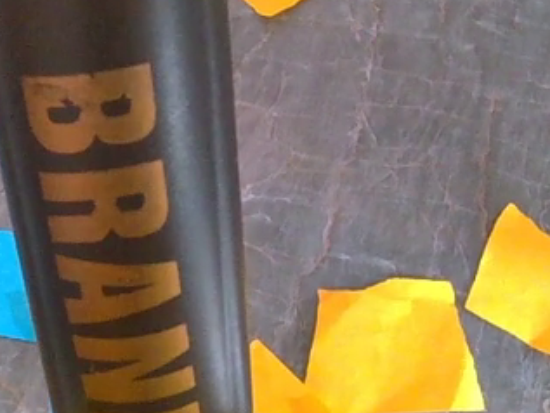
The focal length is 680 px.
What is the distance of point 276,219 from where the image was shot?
0.25m

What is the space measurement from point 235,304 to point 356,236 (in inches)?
7.35

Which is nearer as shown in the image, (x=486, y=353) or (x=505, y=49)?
(x=486, y=353)

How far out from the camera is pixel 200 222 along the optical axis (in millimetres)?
63

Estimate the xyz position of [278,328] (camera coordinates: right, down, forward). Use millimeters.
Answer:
(0, 42, 240)

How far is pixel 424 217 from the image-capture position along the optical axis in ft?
0.85

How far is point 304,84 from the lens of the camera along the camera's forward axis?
27.4cm

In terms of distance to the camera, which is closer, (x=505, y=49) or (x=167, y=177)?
(x=167, y=177)

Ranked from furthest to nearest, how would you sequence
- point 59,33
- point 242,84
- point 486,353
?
point 242,84 → point 486,353 → point 59,33

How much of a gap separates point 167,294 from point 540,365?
0.693ft

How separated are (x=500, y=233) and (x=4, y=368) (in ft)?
0.60

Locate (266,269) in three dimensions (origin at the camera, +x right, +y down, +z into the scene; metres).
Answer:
(-0.004, 0.023, 0.247)

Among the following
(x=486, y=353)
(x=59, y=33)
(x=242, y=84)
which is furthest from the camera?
(x=242, y=84)

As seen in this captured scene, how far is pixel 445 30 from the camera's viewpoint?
28.7 centimetres

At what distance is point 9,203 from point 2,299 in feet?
0.61

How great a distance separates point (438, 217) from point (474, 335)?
43 millimetres

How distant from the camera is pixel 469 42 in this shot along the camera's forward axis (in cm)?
28.6

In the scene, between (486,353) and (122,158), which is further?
(486,353)

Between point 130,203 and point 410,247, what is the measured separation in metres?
0.20

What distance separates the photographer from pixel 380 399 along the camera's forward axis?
0.773 feet

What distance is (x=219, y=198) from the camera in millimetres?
65

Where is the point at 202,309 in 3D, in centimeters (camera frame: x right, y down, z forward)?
(-0.7, 1.0, 6.6)

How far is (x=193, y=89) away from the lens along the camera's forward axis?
0.06 metres
